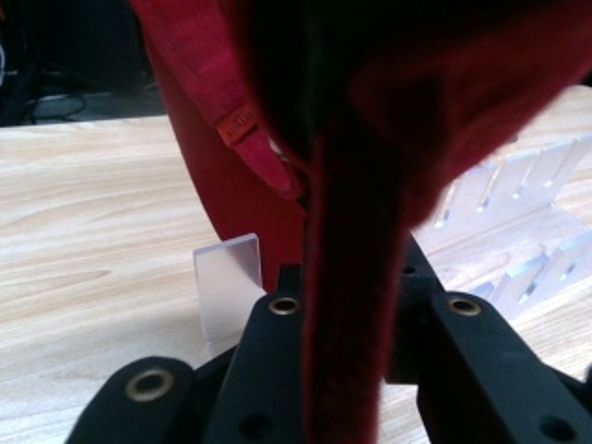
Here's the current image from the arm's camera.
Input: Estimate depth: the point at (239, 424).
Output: roughly 4.9cm
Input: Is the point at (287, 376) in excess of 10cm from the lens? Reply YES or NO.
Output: NO
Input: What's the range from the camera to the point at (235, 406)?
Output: roughly 5.2cm
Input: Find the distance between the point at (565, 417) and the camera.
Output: roughly 4.8cm
